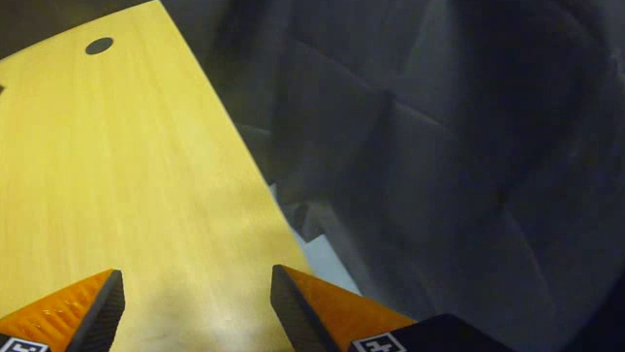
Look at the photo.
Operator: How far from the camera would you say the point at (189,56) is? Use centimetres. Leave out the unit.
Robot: 40.4
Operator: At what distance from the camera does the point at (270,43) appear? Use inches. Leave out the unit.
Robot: 27.2
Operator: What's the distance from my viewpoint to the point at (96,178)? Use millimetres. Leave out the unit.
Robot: 276
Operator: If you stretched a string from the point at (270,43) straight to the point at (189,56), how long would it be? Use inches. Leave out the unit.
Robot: 13.4
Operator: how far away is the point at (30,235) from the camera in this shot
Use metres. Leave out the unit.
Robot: 0.224
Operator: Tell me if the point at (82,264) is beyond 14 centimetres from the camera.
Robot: yes
